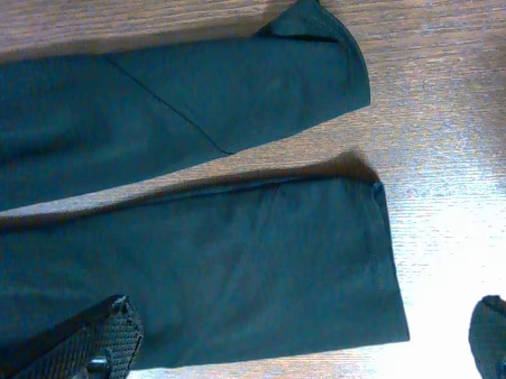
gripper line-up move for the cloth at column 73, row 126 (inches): 6 to the left / 0 up
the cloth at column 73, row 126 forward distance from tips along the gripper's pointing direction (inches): 6
